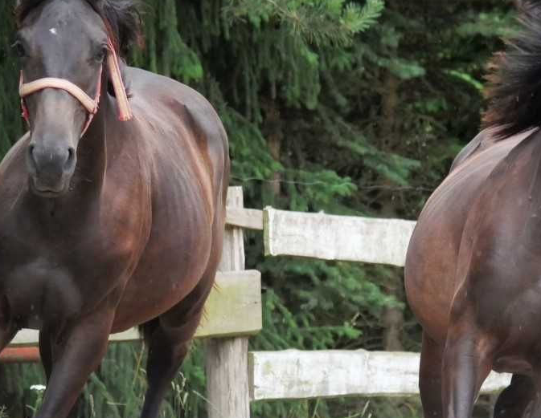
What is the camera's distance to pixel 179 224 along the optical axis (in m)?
11.3

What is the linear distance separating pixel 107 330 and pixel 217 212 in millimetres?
3249

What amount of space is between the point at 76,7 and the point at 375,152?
10567 millimetres

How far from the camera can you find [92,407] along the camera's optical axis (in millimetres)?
14793

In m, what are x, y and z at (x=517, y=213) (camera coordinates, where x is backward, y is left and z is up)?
(-9.72, -0.94, -0.02)

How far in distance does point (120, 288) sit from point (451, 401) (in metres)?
1.42

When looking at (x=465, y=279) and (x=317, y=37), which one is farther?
(x=317, y=37)

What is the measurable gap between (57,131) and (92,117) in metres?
0.87

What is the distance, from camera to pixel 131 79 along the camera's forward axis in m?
12.7

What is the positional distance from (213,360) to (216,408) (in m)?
0.36

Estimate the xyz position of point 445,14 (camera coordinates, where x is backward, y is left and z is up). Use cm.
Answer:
(-2207, -150, 167)

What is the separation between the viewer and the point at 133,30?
10419mm

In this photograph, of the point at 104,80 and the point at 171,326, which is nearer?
the point at 104,80

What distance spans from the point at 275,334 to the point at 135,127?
6808 mm

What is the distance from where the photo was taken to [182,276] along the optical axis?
1146 centimetres

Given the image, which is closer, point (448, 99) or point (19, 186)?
point (19, 186)

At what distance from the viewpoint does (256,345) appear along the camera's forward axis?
1798 centimetres

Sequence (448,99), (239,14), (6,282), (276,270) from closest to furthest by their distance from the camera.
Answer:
(6,282)
(239,14)
(276,270)
(448,99)

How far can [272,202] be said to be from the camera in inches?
727

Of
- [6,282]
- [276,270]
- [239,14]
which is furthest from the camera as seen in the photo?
[276,270]

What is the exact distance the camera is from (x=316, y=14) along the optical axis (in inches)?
591

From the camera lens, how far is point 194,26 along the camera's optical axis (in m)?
16.9

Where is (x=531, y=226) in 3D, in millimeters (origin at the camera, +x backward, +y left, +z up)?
(-9608, -979, -66)
